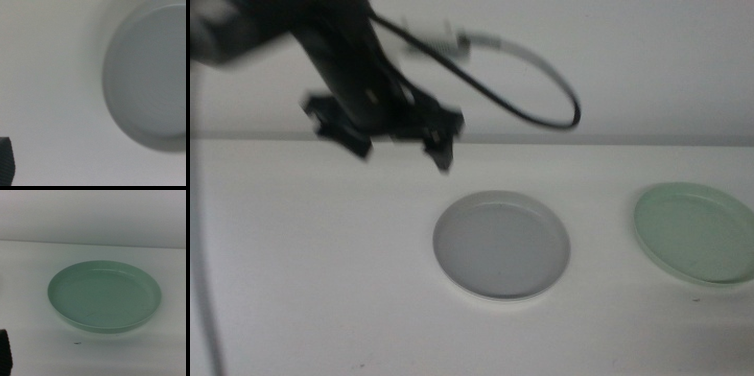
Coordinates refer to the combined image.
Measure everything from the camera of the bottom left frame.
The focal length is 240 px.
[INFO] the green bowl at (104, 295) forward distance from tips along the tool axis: 284 mm.
